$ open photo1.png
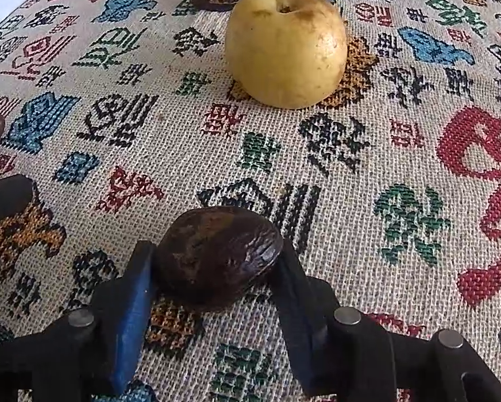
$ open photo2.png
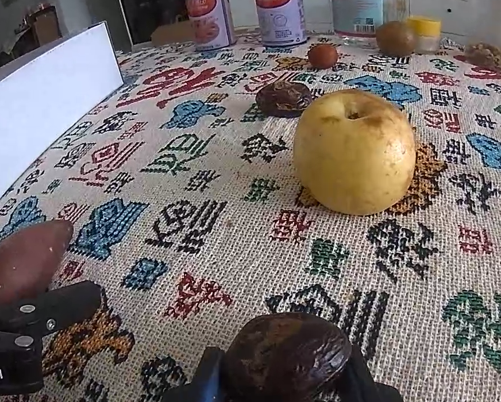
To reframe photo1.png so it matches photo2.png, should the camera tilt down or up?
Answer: up
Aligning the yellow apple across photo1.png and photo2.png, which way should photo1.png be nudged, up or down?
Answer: down
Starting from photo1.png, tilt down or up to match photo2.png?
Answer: up
